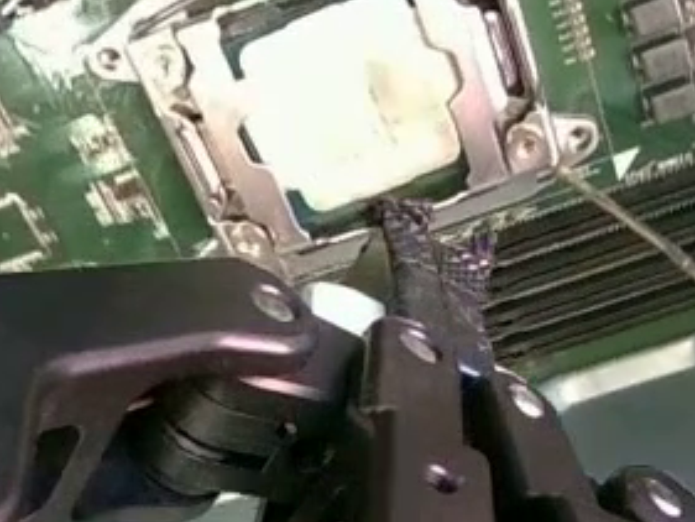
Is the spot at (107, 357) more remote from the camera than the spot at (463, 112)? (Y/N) N
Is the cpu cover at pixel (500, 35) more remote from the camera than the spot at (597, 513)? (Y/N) Y
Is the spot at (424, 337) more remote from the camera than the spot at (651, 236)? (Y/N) N
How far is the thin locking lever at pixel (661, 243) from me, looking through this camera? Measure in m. In camera coordinates, the thin locking lever at pixel (661, 243) has a depth of 0.242 metres.
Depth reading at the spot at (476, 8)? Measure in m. The spot at (476, 8) appears at a camera distance of 0.213 metres.
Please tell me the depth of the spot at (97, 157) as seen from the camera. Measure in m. In this image, the depth of the spot at (97, 157) is roughly 0.236 metres.
